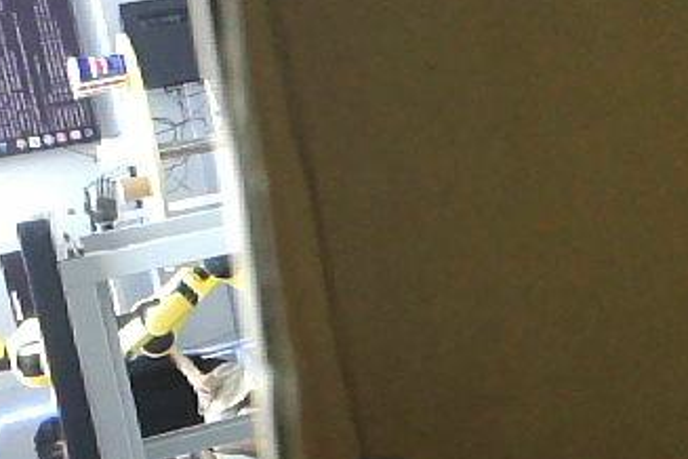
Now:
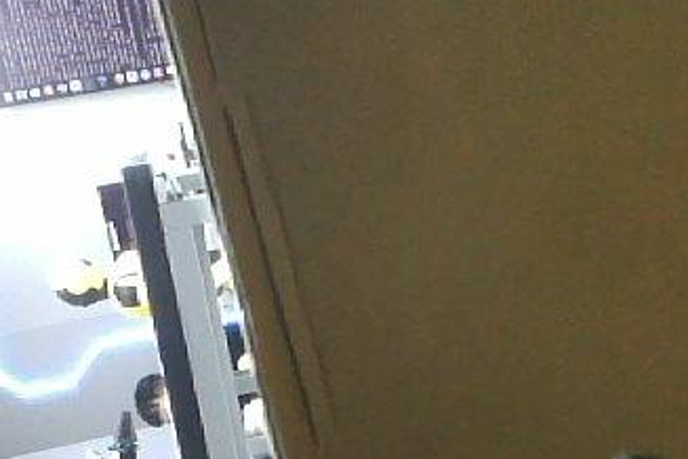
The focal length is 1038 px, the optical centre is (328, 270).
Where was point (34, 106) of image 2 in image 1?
out of view
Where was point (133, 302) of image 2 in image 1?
[36, 371]
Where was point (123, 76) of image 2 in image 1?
[24, 142]
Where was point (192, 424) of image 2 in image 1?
out of view
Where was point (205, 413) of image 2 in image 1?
out of view
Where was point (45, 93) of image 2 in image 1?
out of view
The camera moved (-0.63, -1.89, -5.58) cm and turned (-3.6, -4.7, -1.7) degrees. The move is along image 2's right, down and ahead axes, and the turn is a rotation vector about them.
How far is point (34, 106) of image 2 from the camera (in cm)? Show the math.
Same point in image 1: out of view, so can't triangulate
Depth ≈ 477.8 cm
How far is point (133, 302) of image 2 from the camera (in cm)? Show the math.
Same point in image 1: (36, 371)
Lens distortion: small
With the camera's turn undone = (36, 371) rotated by (3.6, 4.7, 1.7) degrees = (125, 297)
Disparity in x = 125 - 133 = -8 px, too small to triangulate
Depth ≈ 329.8 cm
